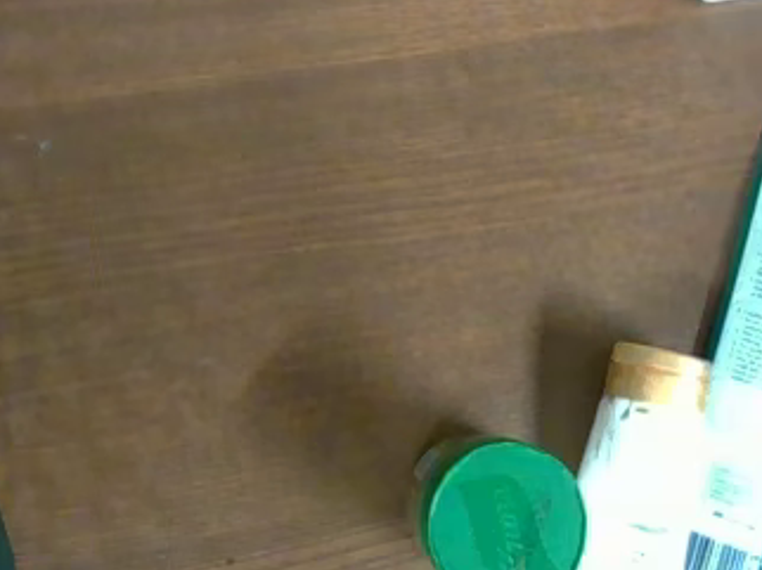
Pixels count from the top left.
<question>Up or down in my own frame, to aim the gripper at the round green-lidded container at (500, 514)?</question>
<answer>down</answer>
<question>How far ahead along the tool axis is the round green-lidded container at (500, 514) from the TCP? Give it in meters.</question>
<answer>0.162</answer>
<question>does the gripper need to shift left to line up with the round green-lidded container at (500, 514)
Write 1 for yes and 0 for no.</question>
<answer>0</answer>
